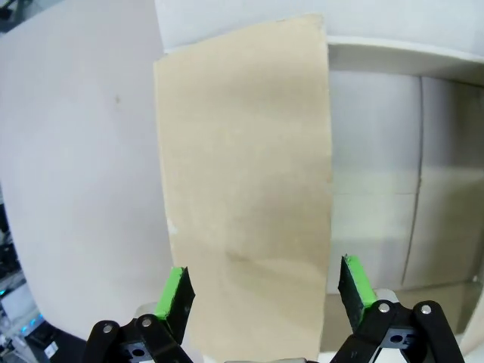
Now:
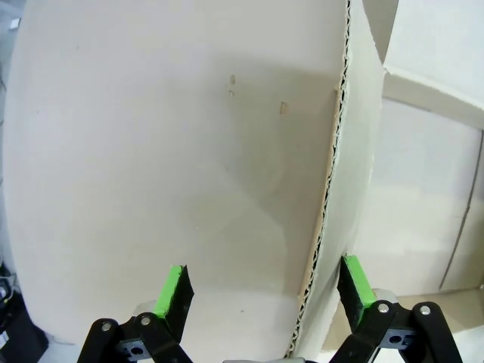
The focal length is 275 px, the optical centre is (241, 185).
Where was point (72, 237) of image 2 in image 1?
[52, 246]
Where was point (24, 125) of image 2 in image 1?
[10, 166]
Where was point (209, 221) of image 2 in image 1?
[129, 224]
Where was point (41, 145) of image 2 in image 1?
[22, 179]
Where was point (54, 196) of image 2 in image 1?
[36, 216]
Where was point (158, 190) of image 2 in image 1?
[91, 202]
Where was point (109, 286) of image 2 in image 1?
[82, 284]
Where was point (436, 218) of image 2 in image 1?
[369, 199]
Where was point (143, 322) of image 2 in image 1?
on the gripper
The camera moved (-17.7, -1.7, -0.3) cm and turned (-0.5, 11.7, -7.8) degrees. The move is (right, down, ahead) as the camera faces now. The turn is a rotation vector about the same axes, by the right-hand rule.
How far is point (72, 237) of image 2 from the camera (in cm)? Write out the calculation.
In image 1: (52, 246)
Lens distortion: too large to triangulate
Depth by eye: about 30.6 cm
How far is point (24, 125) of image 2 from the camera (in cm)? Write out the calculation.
In image 1: (10, 166)
Lens distortion: too large to triangulate
Depth by eye: about 27.4 cm
